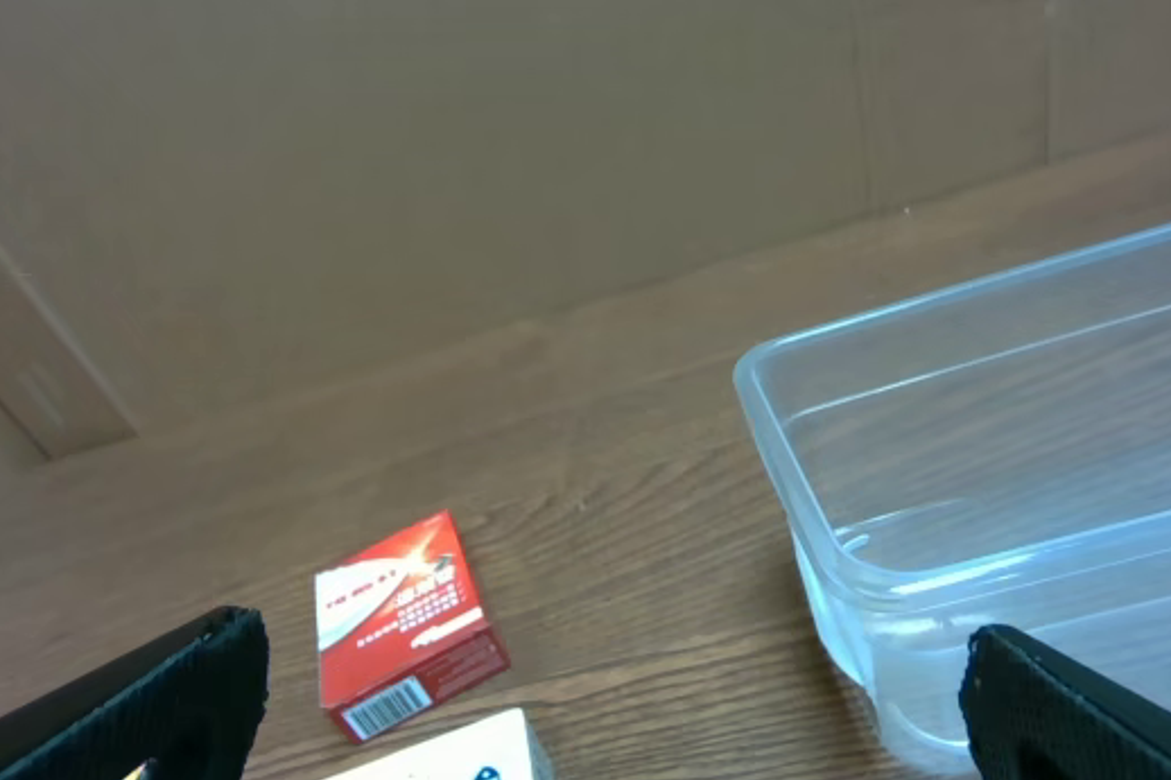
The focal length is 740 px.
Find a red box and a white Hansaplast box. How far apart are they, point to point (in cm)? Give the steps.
Red box: at (412, 650), depth: about 29.8 cm
White Hansaplast box: at (482, 763), depth: about 23.9 cm
Difference in the image plane: about 4.2 cm
Depth difference = 29.8 - 23.9 = 5.9 cm
Total distance = sqrt(difference in the image plane^2 + depth difference^2) = sqrt(4.2^2 + 5.9^2) = 7.2 cm
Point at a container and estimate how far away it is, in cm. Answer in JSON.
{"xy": [1045, 435], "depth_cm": 33.6}
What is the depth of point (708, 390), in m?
0.45
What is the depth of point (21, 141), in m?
0.52
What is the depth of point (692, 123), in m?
0.55
